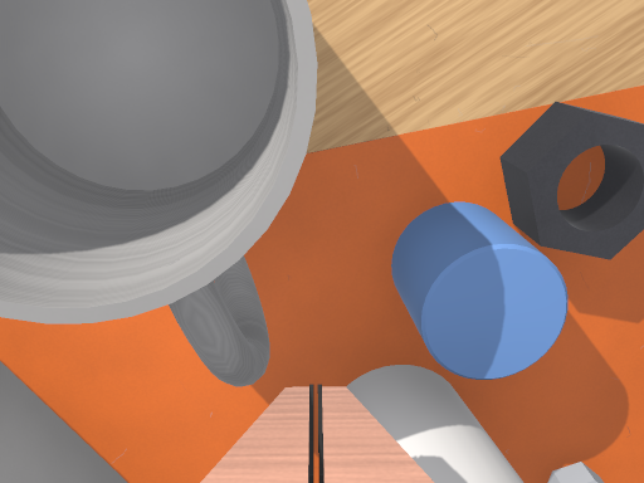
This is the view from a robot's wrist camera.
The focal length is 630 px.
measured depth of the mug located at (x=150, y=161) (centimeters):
17.4
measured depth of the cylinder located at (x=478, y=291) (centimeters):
15.9
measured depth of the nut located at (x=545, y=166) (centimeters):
16.9
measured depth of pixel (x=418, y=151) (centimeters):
18.5
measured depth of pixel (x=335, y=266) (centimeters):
19.5
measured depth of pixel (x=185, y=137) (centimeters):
17.3
